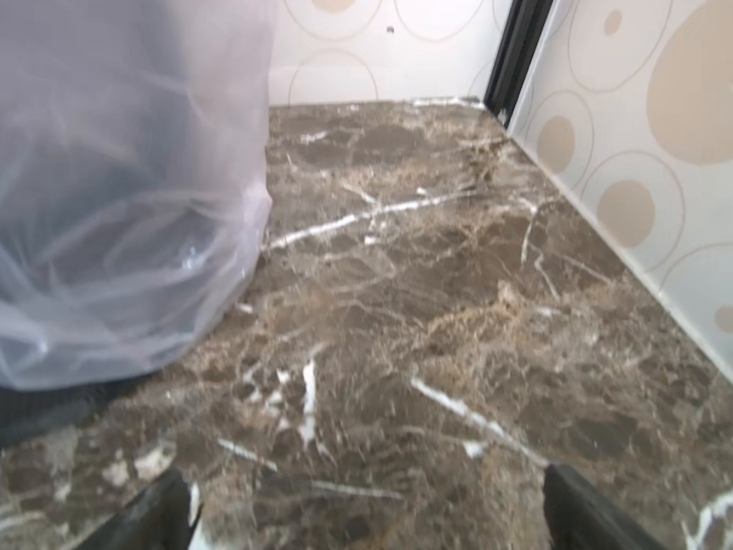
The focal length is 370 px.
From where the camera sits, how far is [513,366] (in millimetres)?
204

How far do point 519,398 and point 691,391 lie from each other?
0.326 ft

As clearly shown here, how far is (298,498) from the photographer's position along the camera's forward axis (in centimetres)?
15.5

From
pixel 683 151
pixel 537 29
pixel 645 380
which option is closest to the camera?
pixel 645 380

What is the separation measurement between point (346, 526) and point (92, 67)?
166mm

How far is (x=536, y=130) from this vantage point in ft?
1.430

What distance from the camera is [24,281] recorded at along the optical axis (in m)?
0.101

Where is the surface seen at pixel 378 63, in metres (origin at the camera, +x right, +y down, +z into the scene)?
(0.013, -0.222, 0.416)

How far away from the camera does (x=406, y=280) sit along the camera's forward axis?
0.780 ft

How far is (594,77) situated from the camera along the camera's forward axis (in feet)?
1.154

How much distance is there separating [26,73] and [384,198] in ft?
0.753

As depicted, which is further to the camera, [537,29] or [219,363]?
[537,29]

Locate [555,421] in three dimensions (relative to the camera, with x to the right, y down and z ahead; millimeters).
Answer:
(95, 69, 185)

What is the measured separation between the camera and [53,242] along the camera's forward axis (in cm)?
10.2

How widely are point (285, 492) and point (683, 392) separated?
0.215 metres

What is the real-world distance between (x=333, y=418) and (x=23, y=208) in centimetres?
13.7

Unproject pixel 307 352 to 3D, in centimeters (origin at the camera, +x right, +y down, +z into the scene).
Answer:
(-3.2, 4.0, 20.0)

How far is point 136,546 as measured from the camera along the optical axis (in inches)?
2.91

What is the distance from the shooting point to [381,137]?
34.9cm

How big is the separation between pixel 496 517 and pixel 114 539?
0.145 meters

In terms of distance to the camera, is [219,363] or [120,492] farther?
[219,363]

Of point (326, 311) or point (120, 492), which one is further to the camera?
point (326, 311)

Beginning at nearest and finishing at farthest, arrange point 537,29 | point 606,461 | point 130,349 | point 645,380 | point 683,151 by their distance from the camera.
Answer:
1. point 130,349
2. point 606,461
3. point 645,380
4. point 683,151
5. point 537,29
